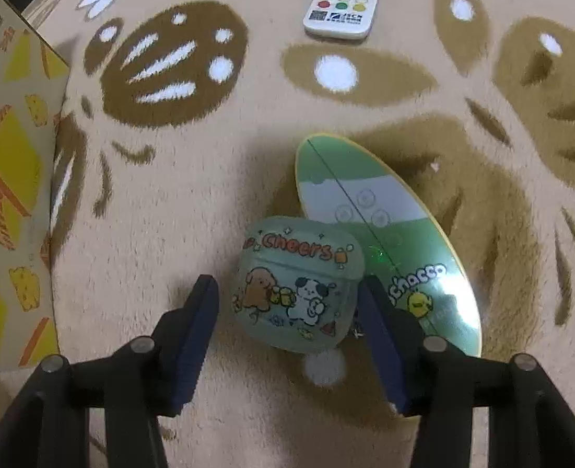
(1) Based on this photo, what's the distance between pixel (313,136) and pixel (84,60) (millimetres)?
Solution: 212 millimetres.
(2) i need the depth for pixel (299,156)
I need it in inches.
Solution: 6.4 inches.
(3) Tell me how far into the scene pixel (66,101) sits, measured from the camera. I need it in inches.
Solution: 7.9 inches.
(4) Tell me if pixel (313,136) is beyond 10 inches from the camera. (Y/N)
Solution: N.
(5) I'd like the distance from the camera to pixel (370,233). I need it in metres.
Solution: 0.147 metres.
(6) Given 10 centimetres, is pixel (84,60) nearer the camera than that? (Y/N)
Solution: N.
